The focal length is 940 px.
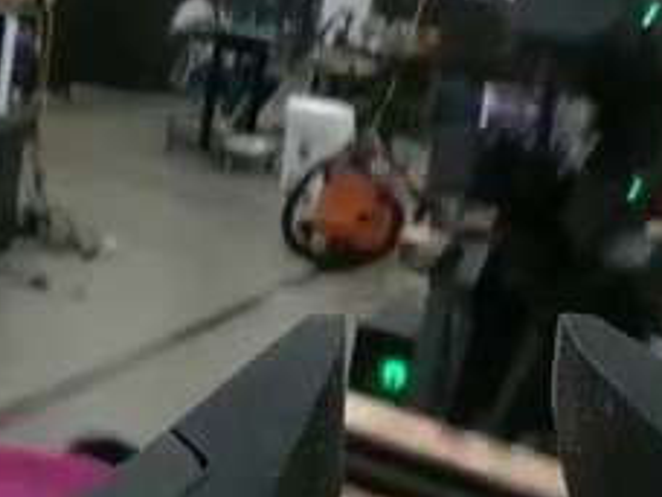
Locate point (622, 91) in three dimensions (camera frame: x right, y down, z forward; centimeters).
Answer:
(14.4, -7.8, 45.4)

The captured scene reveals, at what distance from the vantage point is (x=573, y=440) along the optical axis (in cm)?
9.4

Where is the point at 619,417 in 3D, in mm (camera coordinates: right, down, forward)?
(26, 15, 84)

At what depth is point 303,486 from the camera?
75 millimetres

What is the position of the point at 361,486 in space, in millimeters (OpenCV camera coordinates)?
(28, 204, 823)

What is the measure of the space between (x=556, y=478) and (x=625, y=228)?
0.488 m

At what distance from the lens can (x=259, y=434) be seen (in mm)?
74

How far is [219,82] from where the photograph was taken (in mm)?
6124

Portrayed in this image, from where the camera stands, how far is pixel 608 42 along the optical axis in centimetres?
43.0

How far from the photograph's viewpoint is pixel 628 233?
0.473 metres

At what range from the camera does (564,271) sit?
46.8 cm

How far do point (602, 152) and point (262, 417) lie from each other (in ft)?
1.375

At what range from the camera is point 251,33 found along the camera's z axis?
19.762ft

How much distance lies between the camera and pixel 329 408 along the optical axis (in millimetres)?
85
